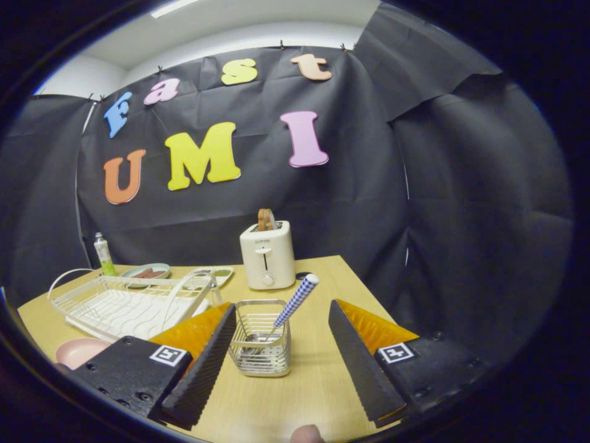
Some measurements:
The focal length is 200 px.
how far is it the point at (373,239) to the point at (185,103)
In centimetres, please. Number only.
118.8
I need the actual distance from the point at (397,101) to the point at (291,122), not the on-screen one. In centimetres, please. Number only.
49.9
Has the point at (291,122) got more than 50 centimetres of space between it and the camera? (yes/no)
yes
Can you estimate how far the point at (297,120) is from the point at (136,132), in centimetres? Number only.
84.5
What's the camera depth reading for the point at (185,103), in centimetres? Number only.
69.9
